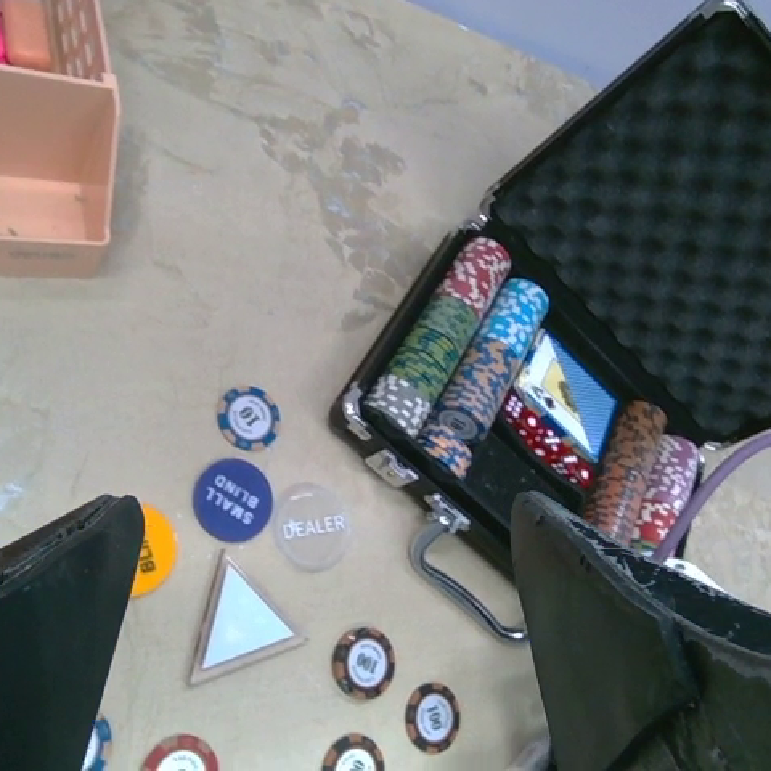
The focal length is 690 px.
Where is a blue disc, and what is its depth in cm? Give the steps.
Position in the image: (233, 498)
Endpoints: (232, 458), (232, 542)
Apparent span = 542 - 458 = 84 px
Actual span ≈ 4.7 cm
Depth = focal length × actual span / apparent span = 690 × 4.7 / 84 = 38.6 cm
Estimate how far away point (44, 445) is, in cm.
35.3
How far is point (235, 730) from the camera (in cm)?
36.1
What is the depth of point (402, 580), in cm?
44.0
